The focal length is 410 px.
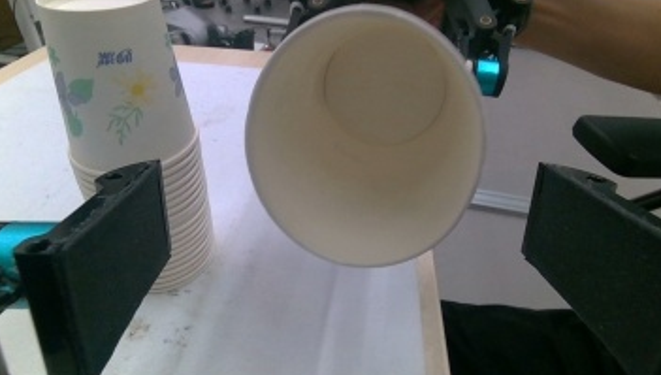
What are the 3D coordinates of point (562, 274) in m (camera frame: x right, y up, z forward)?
(0.050, -0.019, 0.091)

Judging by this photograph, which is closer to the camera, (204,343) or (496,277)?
(204,343)

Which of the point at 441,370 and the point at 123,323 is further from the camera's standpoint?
the point at 441,370

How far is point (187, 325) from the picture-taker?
0.253 m

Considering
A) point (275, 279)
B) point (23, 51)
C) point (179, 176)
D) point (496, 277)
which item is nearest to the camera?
point (179, 176)

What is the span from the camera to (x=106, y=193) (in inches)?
3.02

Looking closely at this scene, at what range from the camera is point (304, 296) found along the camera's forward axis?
0.913 ft

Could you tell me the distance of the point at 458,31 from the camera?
0.195 m

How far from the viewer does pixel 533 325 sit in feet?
1.334

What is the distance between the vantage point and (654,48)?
362mm

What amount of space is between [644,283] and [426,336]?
0.675 feet

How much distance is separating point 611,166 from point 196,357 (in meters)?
0.405

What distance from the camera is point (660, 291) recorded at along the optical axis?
0.068 m

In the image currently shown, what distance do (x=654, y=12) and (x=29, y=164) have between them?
578 mm

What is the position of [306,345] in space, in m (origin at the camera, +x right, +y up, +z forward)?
(-0.015, -0.096, 0.249)

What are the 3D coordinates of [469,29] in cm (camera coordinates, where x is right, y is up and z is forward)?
(6.3, 7.2, 18.6)

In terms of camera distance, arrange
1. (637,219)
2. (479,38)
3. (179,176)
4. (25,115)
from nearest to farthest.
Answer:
(637,219)
(479,38)
(179,176)
(25,115)

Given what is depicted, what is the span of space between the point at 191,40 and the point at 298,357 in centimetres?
208.2

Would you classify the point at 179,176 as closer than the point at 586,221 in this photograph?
No

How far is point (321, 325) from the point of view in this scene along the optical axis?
26.2 centimetres

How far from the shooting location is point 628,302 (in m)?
0.074

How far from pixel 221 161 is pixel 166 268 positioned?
0.546 ft

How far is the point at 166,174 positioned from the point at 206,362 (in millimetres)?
111
